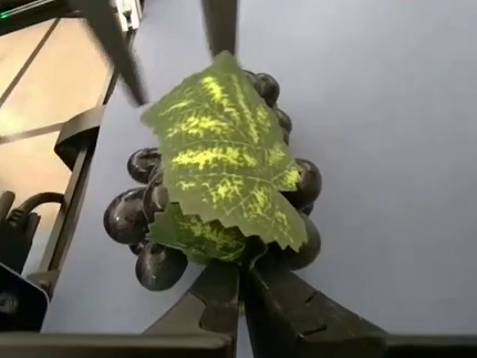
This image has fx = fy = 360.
In this picture, how far from the camera is the green leaf at x=228, y=152 (centimeters)? Tell me briefly. -> Estimated at 8.3 cm.
sideways offset the green leaf at x=228, y=152 vs gripper
In centimeters, please. Tell me briefly. -> From here, 0.5 cm left.
